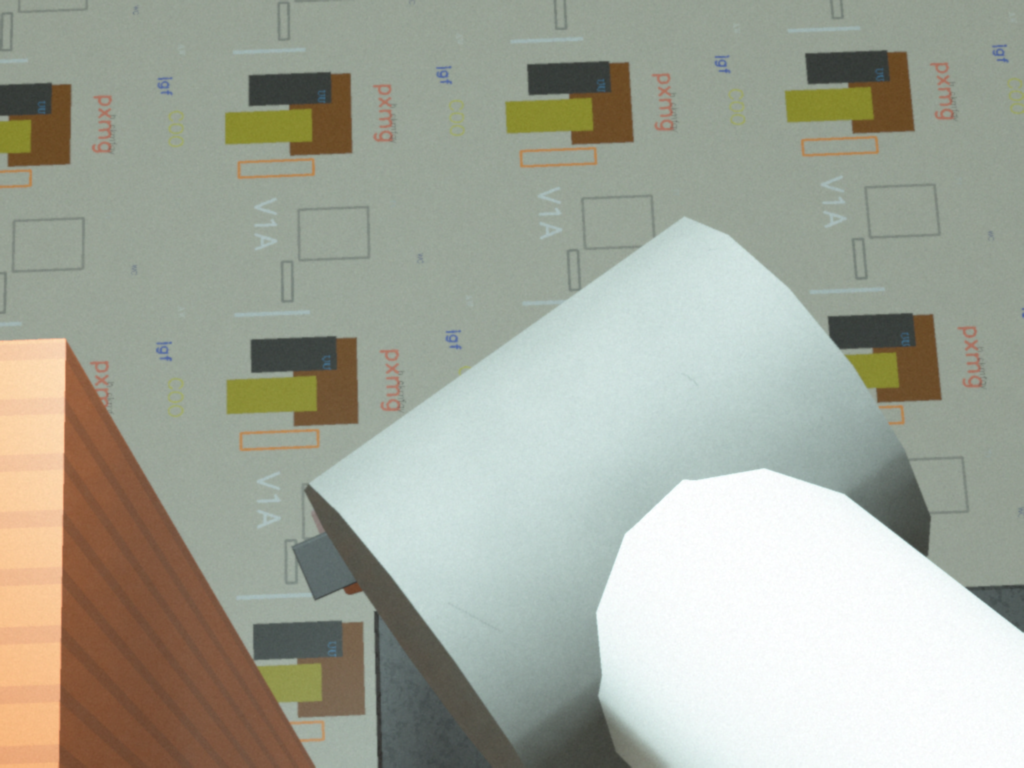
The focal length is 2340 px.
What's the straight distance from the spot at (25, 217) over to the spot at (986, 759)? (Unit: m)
1.57 m
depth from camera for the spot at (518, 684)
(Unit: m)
0.45 m
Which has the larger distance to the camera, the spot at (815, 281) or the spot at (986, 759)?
the spot at (815, 281)
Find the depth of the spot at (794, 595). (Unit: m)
0.43 m
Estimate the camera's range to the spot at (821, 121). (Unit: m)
1.91 m
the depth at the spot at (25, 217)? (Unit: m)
1.88 m
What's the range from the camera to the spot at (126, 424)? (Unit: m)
1.83 m
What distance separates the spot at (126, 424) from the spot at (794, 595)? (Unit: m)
1.45 m
